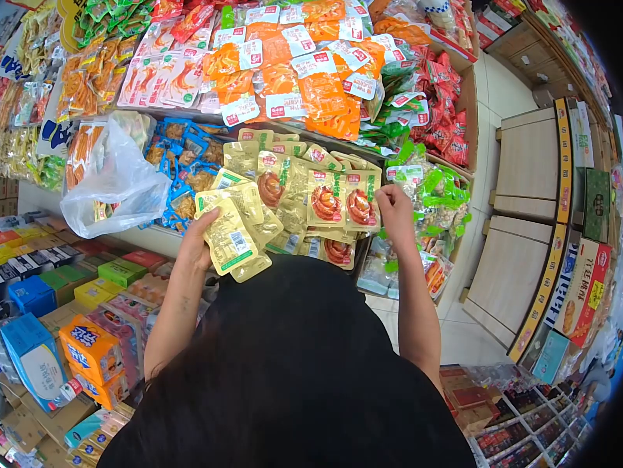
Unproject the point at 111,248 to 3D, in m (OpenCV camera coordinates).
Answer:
(-1.534, 0.108, 1.365)

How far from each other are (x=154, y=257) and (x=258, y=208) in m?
1.246

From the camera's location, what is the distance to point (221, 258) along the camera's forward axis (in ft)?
1.170

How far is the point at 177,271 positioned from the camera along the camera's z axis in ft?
1.122

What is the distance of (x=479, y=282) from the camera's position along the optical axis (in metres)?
1.315

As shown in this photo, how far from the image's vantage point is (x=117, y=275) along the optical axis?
92.9cm

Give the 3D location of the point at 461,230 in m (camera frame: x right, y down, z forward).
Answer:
(0.364, -0.012, 0.494)

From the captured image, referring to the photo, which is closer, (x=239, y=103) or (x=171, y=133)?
(x=239, y=103)

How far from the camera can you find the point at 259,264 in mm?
396

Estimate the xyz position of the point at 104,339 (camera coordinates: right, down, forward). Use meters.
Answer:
(-0.719, 0.378, 0.541)

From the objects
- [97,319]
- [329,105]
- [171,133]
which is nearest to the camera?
[329,105]

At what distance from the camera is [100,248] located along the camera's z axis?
1258 mm

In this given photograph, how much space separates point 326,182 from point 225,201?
189mm

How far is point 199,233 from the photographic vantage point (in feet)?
1.192

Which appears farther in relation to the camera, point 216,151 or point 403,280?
point 216,151

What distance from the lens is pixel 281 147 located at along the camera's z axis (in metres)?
0.434

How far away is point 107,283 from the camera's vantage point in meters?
0.874

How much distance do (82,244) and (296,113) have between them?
67.59 inches

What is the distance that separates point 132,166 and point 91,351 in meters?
0.697

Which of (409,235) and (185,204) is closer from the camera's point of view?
(409,235)

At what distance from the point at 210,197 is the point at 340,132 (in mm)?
247

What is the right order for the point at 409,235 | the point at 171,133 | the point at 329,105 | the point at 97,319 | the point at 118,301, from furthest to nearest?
1. the point at 118,301
2. the point at 97,319
3. the point at 171,133
4. the point at 409,235
5. the point at 329,105

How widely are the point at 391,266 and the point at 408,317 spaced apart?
162 mm
